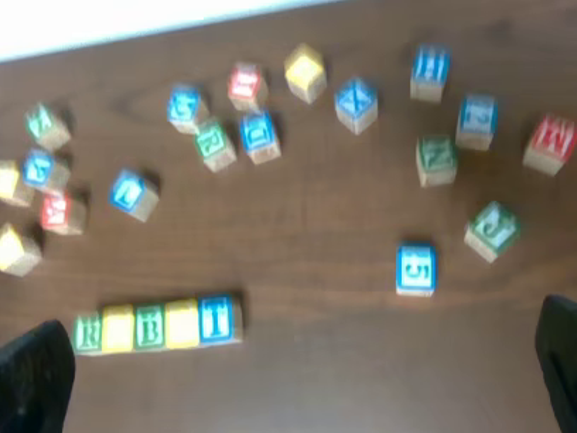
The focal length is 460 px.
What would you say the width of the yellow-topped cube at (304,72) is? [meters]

0.048 meters

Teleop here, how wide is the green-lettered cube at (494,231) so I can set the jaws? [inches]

1.6 inches

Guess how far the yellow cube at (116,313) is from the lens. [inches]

16.2 inches

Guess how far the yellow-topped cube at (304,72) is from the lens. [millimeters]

466 millimeters

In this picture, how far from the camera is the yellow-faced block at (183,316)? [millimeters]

398 millimeters

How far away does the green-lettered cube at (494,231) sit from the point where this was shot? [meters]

0.370 meters

